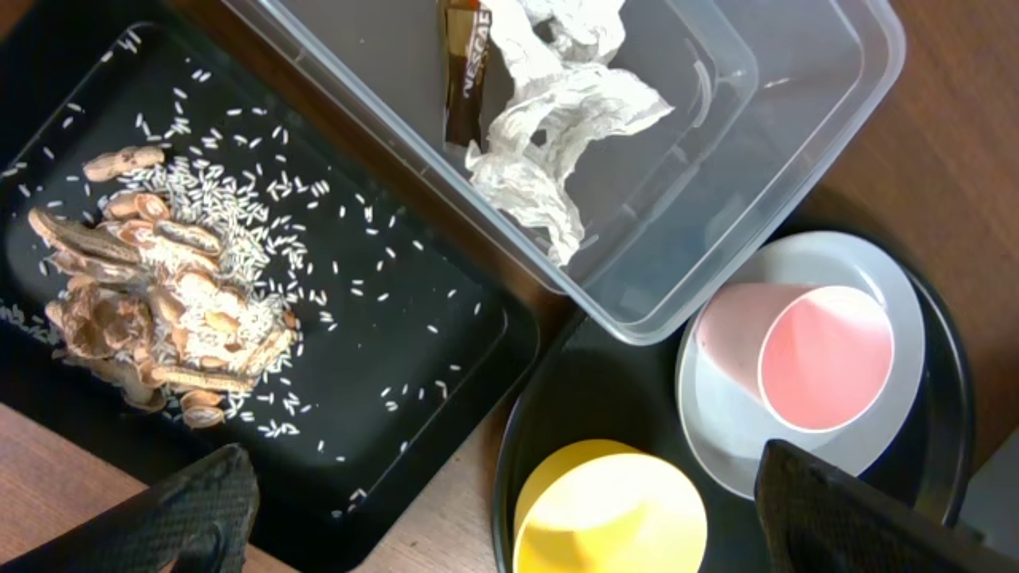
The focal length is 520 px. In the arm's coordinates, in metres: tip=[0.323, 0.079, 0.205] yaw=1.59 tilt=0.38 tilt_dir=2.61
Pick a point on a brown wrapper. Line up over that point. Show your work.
Brown wrapper: at (462, 101)
Going straight down, the gripper lands at: (435, 297)
Gap right in the image ~ 0.011 m
Gap up in the image ~ 0.103 m
Image right, in the arm's axes = (cos(yaw), sin(yaw)) = (cos(1.59), sin(1.59)) = (-0.019, 1.000)
Image up, in the arm's axes = (-sin(yaw), cos(yaw)) = (-1.000, -0.019)
Move = gap right * image right + gap up * image up = 0.011 * (-0.019, 1.000) + 0.103 * (-1.000, -0.019) = (-0.103, 0.009) m
Target = tip + move = (0.323, 0.079) + (-0.103, 0.009) = (0.220, 0.088) m
Distance to move = sqrt((-0.103)**2 + 0.009**2) = 0.103 m
Lined up already (within 0.02 m)? 0.103 >= 0.02, so no
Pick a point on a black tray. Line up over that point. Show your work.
Black tray: at (379, 352)
Going straight down, the gripper lands at: (435, 297)
Gap right in the image ~ -0.034 m
Gap up in the image ~ -0.032 m
Image right, in the arm's axes = (cos(yaw), sin(yaw)) = (cos(1.59), sin(1.59)) = (-0.019, 1.000)
Image up, in the arm's axes = (-sin(yaw), cos(yaw)) = (-1.000, -0.019)
Move = gap right * image right + gap up * image up = -0.034 * (-0.019, 1.000) + (-0.032) * (-1.000, -0.019) = (0.033, -0.033) m
Target = tip + move = (0.323, 0.079) + (0.033, -0.033) = (0.356, 0.046) m
Distance to move = sqrt(0.033**2 + (-0.033)**2) = 0.047 m
Lined up already (within 0.02 m)? 0.047 >= 0.02, so no
